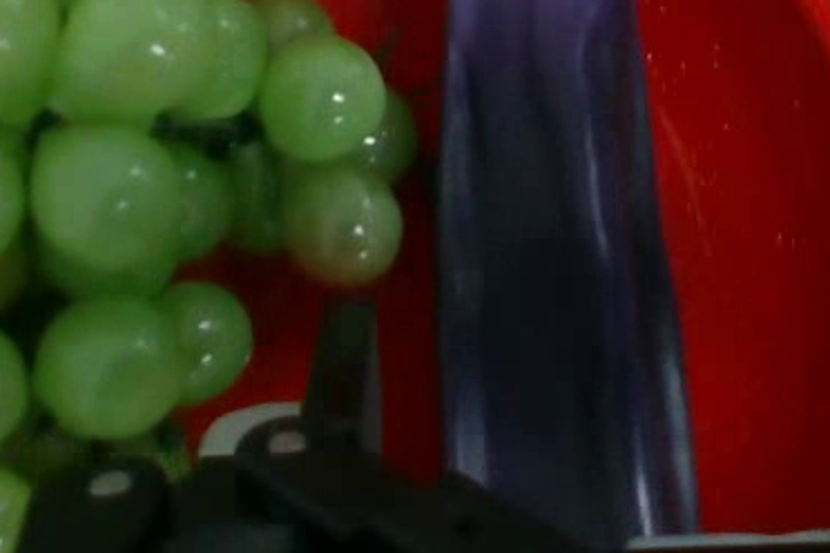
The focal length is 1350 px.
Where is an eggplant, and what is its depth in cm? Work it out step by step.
Pixel: (558, 170)
Endpoints: (445, 101), (644, 79)
Apparent span = √((644 − 445)² + (101 − 79)²) = 200 px
Real span ≈ 3.3 cm
Depth = focal length × real span ÷ apparent span = 1350 × 3.3 ÷ 200 = 22.3 cm
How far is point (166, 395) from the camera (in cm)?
19.7
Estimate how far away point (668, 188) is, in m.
0.267
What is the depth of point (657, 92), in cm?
26.6
